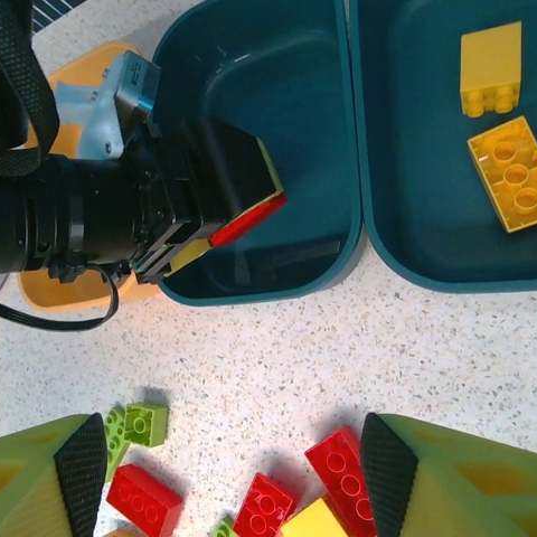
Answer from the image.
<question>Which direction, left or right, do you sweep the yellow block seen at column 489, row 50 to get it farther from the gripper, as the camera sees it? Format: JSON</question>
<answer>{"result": "right"}</answer>
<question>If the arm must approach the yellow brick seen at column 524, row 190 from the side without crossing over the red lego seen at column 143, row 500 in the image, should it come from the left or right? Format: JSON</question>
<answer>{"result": "right"}</answer>
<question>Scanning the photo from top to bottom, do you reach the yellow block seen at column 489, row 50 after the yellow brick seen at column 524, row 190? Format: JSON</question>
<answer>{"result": "no"}</answer>
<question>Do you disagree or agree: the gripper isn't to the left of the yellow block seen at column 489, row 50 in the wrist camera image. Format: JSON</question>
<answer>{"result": "disagree"}</answer>
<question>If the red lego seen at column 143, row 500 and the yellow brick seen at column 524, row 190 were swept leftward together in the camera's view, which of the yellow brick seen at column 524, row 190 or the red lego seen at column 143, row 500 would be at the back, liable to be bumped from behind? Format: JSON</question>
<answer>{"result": "the yellow brick"}</answer>
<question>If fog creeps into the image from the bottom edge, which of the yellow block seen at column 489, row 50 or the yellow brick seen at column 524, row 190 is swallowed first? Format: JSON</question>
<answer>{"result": "the yellow brick"}</answer>
